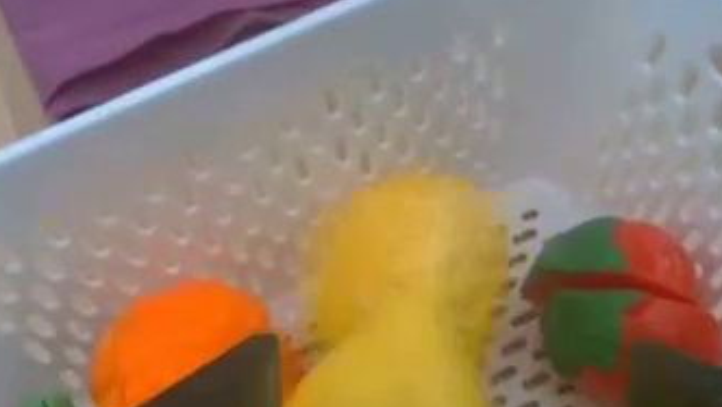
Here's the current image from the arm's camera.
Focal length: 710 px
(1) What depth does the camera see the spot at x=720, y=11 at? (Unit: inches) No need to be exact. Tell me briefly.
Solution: Estimated at 6 in.
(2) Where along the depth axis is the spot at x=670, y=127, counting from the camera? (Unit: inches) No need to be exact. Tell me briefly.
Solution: About 7 in from the camera.
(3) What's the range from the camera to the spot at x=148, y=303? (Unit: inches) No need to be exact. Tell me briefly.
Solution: That's 6 in.
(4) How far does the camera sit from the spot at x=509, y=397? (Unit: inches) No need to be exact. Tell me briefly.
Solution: Its depth is about 7 in.
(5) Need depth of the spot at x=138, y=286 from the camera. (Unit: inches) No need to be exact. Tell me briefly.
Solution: Depth: 7 in.
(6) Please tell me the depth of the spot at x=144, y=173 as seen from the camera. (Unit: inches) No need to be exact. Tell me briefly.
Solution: That's 6 in.
